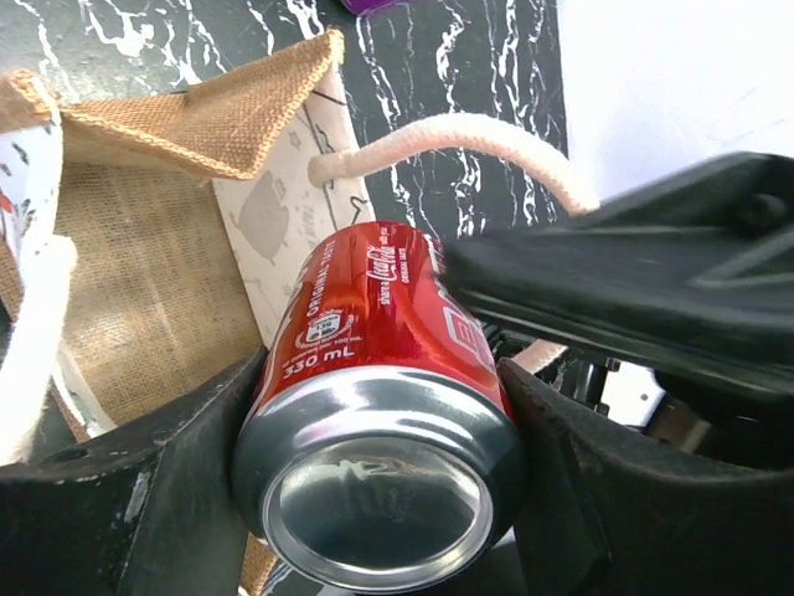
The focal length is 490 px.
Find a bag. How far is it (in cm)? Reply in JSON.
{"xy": [147, 179], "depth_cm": 28.6}
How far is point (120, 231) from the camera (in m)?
0.279
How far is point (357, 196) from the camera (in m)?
0.211
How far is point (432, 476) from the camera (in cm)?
9.5
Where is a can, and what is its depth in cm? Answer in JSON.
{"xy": [379, 471], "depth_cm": 9.5}
